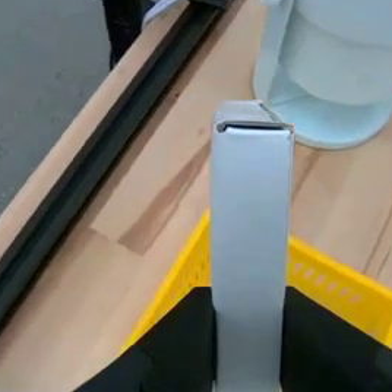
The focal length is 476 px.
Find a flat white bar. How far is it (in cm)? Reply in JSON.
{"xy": [252, 237], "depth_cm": 8.8}
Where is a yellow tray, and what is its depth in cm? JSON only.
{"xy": [341, 288], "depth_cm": 24.7}
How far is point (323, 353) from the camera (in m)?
0.07
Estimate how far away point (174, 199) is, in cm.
30.9
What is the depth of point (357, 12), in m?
0.22
